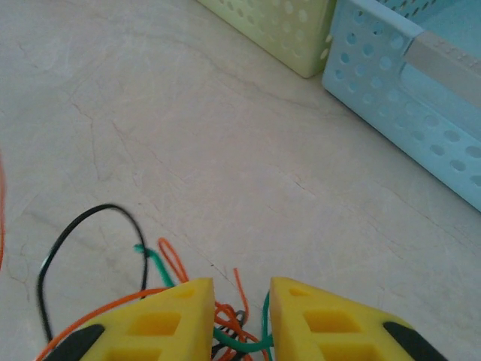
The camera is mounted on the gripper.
### To put the blue basket located at x=396, y=69 at the image centre by turning the camera, should the camera turn right or left?
[A] left [B] right
[B]

### If the photo were mistakenly rotated 180 degrees and then flipped left-to-right, which side of centre would the blue basket located at x=396, y=69 be on, left or right?
[A] right [B] left
[A]

